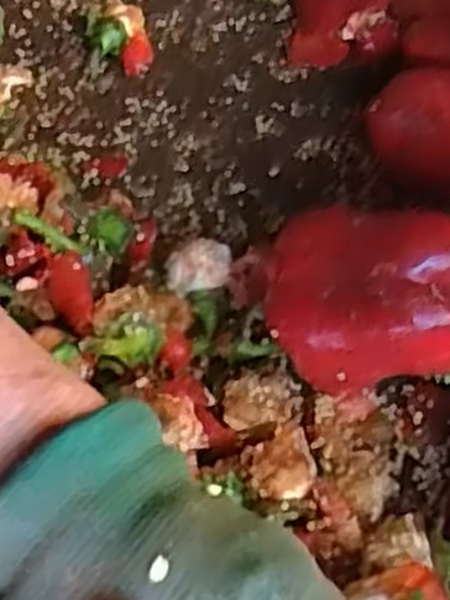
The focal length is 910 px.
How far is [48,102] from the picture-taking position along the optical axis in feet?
1.86

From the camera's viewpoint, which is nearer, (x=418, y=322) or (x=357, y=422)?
(x=418, y=322)

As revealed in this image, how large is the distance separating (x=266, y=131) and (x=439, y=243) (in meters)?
0.17

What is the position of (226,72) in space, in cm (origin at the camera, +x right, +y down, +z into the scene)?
(0.1, -14.5, 56.5)

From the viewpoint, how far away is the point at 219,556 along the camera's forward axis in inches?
9.31

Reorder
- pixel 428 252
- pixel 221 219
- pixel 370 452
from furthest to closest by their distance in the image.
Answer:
pixel 221 219
pixel 370 452
pixel 428 252

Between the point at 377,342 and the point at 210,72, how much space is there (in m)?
0.23

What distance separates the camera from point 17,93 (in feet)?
1.85

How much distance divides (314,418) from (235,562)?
0.26 meters

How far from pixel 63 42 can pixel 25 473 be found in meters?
0.40

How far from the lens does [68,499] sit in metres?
0.24

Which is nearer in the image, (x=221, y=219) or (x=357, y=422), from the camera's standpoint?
(x=357, y=422)

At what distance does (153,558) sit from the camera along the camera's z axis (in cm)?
23.4

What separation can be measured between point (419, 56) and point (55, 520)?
34.6 cm

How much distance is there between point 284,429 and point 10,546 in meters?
0.23

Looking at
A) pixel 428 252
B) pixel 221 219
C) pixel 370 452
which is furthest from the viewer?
pixel 221 219

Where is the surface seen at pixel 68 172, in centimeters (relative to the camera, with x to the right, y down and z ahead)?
(-9.5, -7.8, 55.3)

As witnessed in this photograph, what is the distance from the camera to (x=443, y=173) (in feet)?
1.64

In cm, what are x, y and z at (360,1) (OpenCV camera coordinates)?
(8.1, -17.8, 52.3)

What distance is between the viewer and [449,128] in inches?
18.78

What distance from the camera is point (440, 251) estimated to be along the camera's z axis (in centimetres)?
41.4

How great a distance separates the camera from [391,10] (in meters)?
0.52

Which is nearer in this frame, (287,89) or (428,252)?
(428,252)
